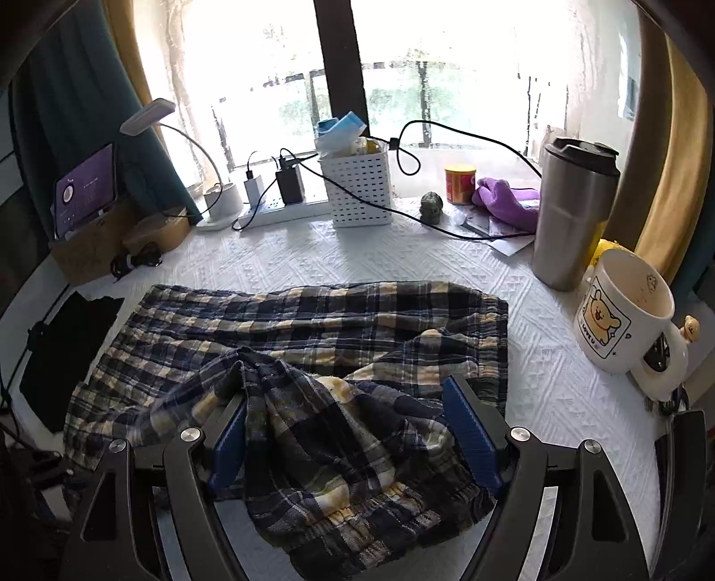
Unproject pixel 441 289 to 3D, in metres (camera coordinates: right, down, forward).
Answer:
(0.076, -0.013, 0.238)

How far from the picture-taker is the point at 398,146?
38.0 centimetres

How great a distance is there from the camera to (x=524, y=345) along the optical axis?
216 millimetres

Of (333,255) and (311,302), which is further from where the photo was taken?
(333,255)

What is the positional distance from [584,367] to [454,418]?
192 mm

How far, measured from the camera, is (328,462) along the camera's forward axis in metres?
0.117

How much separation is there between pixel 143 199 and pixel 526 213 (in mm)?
744

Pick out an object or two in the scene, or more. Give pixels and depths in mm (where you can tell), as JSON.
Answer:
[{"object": "black cloth", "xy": [63, 358]}, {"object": "white textured tablecloth", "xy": [402, 264], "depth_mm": 326}, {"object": "power strip", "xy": [277, 210], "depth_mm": 451}, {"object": "bear mug", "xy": [621, 309]}, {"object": "steel tumbler", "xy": [570, 210], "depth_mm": 194}, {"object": "tablet", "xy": [85, 188]}]

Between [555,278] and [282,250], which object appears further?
[282,250]

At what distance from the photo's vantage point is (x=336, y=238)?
392mm

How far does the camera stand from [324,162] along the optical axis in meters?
0.345

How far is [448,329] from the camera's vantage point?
21.6cm

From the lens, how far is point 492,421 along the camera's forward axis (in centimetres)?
7.6

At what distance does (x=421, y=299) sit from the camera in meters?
0.240

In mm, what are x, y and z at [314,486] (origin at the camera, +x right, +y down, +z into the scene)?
(-21, 90, 113)

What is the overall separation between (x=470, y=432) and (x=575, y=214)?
0.244 metres

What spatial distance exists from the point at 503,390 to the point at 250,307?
0.820 ft

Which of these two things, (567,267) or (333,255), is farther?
(333,255)
